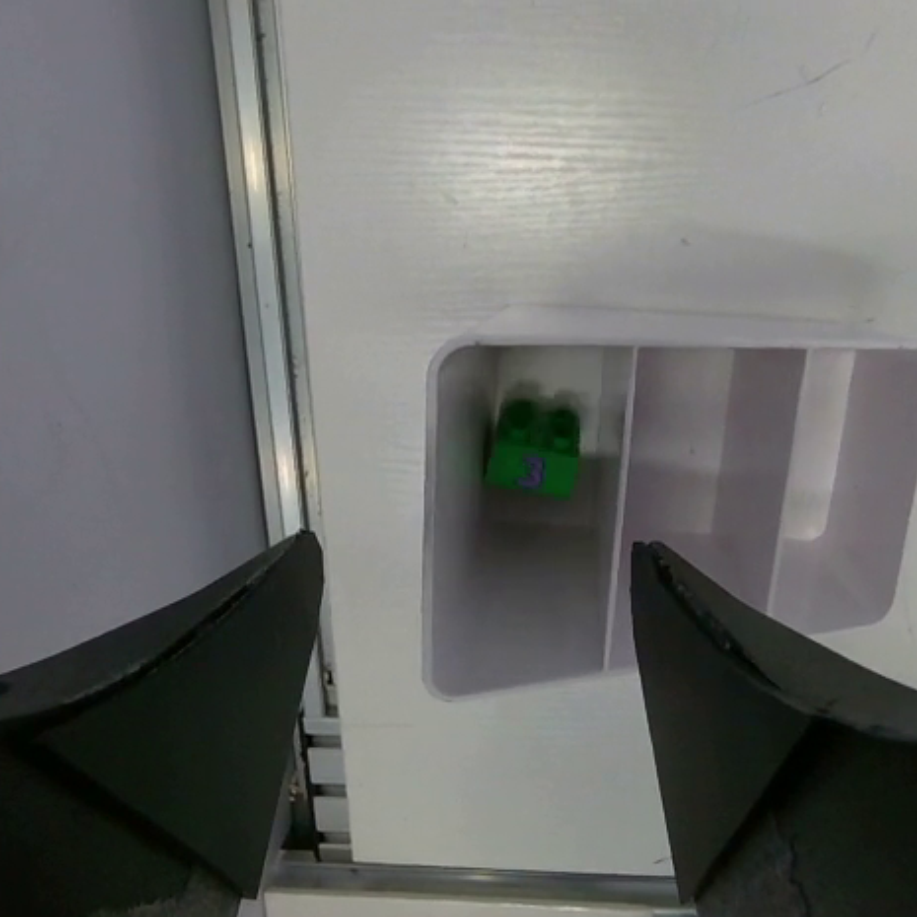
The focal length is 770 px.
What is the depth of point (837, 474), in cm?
30.9
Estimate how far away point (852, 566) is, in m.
0.283
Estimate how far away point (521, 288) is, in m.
0.302
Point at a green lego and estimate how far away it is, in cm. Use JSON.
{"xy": [535, 452], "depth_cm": 29.3}
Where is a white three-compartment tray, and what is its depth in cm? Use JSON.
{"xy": [754, 446], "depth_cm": 27.5}
